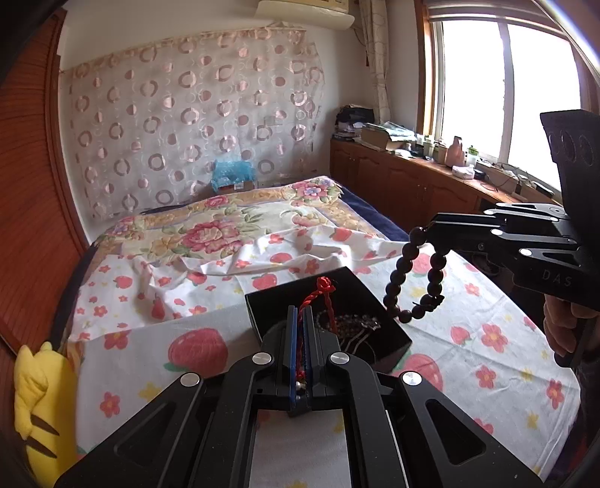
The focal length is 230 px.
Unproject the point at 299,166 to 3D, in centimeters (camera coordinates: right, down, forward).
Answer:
(-0.1, -83.6, 205.6)

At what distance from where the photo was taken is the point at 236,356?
0.24 meters

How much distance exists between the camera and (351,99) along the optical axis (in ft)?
6.16

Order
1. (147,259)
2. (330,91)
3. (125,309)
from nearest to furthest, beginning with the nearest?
(125,309), (147,259), (330,91)

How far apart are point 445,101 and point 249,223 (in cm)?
189.4

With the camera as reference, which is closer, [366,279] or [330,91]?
[366,279]

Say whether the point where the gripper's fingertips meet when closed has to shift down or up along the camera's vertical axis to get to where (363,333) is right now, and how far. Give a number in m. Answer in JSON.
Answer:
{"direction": "down", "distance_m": 0.048}

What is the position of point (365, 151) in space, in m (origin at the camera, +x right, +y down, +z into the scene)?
(0.545, -0.850, 1.711)

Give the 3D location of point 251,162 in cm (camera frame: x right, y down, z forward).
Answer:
(-42.2, -81.8, 189.7)

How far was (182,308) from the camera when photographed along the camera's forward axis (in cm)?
57.9

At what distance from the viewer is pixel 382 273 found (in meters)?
0.35

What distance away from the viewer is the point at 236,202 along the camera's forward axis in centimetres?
122.4

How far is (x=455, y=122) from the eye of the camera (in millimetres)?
1358

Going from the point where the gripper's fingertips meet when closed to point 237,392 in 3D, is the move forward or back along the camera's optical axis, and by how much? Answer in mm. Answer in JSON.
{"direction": "back", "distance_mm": 70}

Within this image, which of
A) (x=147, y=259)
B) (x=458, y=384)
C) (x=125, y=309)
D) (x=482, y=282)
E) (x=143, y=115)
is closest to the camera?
(x=458, y=384)

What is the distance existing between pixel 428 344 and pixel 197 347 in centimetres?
28.5

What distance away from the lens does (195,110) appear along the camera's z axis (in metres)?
1.43

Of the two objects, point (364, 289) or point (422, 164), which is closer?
point (364, 289)

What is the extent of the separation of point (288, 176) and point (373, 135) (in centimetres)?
86.7

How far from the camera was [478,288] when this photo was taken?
1.029 feet

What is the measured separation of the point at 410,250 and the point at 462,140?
1.61 meters

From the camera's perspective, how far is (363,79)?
5.756 feet

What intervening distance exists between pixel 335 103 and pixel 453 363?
7.520ft

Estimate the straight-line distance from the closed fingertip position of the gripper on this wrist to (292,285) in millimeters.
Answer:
127

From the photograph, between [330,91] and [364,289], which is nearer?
[364,289]

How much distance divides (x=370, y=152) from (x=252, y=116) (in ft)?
3.38

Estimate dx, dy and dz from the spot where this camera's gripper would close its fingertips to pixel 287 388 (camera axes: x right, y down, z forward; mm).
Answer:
(-4, 10, -62)
